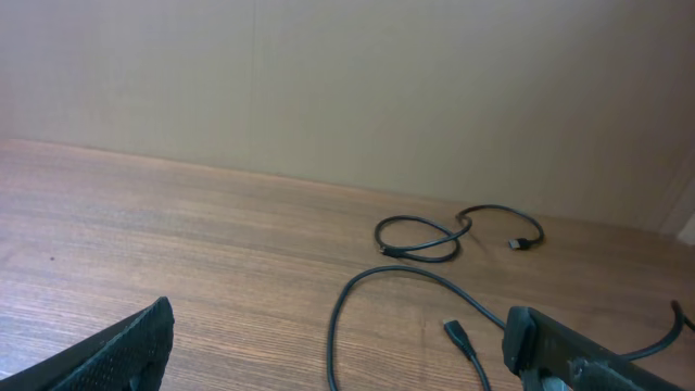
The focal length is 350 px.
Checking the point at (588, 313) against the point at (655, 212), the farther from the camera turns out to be the point at (655, 212).
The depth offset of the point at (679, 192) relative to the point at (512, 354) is 49.3 centimetres.
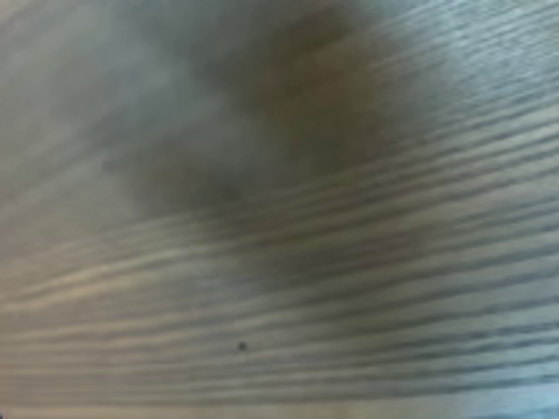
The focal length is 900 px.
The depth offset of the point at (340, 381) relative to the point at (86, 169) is -8.1 centimetres.
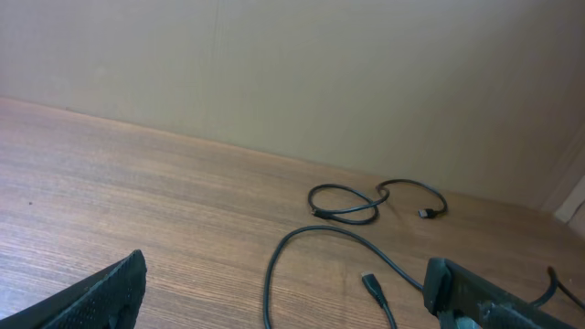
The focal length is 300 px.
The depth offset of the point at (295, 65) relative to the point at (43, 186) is 16.6 centimetres.
